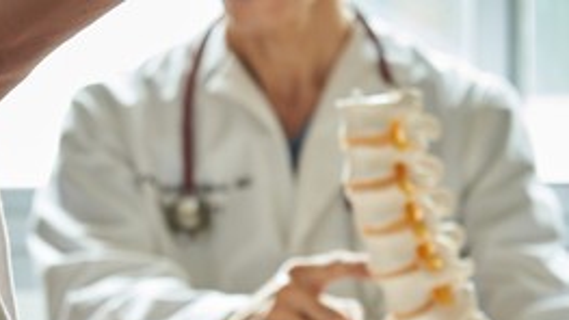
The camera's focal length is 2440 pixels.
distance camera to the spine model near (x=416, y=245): 1.92 metres
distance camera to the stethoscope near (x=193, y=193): 2.44 metres
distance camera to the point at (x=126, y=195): 2.44 metres
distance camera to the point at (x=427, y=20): 3.01 metres
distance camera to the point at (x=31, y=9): 1.36 metres
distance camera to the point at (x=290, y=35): 2.45 metres
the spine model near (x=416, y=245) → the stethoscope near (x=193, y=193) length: 0.54 metres
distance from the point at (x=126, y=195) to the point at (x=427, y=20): 0.73 metres
